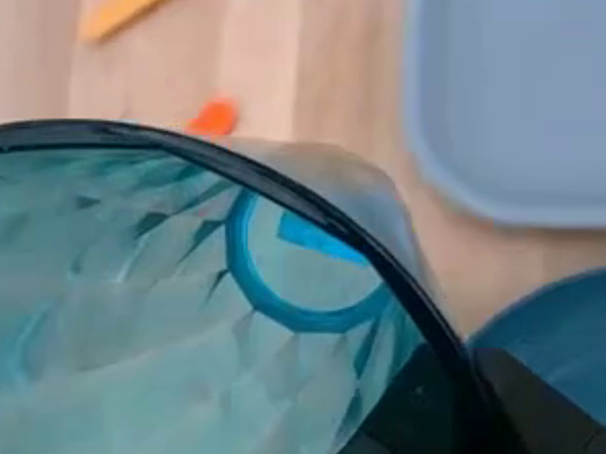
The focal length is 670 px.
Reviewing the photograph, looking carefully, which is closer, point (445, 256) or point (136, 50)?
point (445, 256)

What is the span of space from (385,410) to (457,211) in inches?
10.92

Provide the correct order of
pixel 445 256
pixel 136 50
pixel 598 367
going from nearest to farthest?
pixel 598 367
pixel 445 256
pixel 136 50

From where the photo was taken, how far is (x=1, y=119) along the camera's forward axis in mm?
438

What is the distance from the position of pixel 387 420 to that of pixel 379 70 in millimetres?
320

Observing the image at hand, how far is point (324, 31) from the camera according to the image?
1.272 feet

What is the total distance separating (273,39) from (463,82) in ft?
0.38

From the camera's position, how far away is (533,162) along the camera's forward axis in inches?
13.19

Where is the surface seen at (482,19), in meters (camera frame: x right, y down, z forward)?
(0.098, -0.114, 0.359)

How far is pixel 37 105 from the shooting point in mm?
432

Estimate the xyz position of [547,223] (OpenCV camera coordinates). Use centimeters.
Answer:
(11.9, -0.2, 31.0)

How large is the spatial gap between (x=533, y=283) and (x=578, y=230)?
0.117 ft

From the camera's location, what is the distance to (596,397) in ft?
0.99

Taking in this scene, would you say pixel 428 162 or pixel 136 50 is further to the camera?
pixel 136 50

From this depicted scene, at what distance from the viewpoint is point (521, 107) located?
0.34m

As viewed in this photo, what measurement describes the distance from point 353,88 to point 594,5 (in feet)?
0.45

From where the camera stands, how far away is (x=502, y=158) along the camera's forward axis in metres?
0.34

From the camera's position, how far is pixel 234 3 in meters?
0.41

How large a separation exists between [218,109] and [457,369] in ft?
1.07

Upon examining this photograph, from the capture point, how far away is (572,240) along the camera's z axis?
32.3 centimetres

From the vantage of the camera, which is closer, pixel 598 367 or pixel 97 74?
pixel 598 367

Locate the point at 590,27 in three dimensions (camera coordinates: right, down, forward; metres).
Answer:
(0.153, -0.107, 0.340)

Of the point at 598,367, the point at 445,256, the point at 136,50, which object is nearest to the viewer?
the point at 598,367
